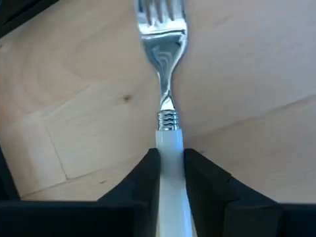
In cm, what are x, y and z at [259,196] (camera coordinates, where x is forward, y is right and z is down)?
(6.3, 3.0, 2.3)

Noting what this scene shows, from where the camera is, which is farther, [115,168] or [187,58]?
[115,168]

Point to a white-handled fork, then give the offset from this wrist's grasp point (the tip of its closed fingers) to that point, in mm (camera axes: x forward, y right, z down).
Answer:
[165, 78], offset (-6, -3, -40)

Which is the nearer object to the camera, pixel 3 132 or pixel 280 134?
pixel 280 134

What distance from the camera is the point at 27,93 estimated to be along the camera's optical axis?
12.9cm

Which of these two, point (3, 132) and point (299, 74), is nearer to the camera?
point (299, 74)

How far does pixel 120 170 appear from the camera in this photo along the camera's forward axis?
122mm

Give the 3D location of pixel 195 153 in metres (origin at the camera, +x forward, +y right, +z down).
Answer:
(0.101, 0.018, 0.016)

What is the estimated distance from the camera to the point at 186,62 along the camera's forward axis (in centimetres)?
10.3

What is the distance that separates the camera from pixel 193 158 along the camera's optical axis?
0.093m

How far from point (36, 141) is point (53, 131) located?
0.049 feet

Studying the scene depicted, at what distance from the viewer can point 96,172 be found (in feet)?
0.411

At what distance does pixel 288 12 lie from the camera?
0.311ft

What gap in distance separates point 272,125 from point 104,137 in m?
0.087

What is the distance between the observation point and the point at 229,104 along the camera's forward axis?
102mm

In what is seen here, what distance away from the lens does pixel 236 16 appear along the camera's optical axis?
3.79 inches

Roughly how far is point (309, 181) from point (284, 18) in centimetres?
7.5

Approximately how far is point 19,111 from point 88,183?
63mm
